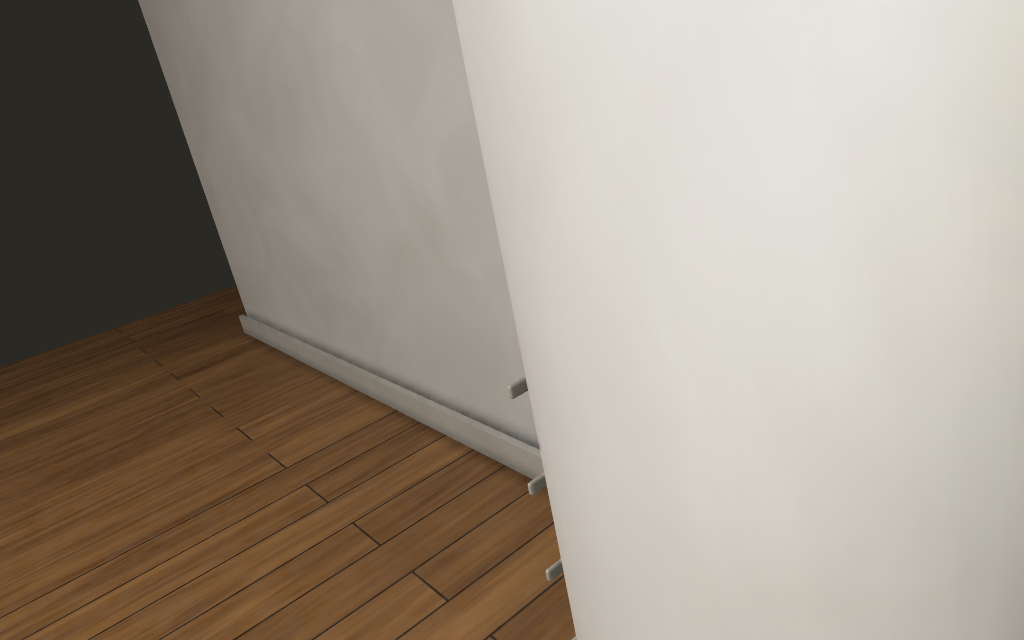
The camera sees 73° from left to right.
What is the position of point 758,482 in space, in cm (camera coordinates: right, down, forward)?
(11.4, 7.5, 32.0)

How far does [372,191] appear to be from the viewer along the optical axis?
1.80 m

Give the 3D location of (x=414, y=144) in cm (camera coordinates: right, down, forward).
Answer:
(-22.0, -39.7, 156.6)

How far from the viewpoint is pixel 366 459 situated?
6.159 feet

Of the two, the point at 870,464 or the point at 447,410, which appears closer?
the point at 870,464

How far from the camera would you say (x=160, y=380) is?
2.73m

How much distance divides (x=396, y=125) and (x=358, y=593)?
3.339ft

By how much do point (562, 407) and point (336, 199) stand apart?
5.643 ft

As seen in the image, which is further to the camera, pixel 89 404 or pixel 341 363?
pixel 89 404

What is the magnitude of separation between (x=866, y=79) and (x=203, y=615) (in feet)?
5.10

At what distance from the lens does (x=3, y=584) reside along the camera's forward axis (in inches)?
64.81

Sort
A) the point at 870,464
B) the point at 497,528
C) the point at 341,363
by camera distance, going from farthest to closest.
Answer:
the point at 341,363
the point at 497,528
the point at 870,464

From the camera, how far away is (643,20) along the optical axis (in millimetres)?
261

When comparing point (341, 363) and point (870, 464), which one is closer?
point (870, 464)

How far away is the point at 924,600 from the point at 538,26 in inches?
12.74

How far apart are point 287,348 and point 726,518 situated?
2.57 meters

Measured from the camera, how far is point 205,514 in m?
1.77

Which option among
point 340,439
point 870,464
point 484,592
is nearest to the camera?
point 870,464

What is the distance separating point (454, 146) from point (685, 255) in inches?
48.31

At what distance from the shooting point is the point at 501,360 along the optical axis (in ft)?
5.33

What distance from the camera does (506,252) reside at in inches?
15.57

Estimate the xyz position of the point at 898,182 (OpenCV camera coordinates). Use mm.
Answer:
(145, -52, 260)

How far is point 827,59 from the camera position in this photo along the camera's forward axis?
0.808ft
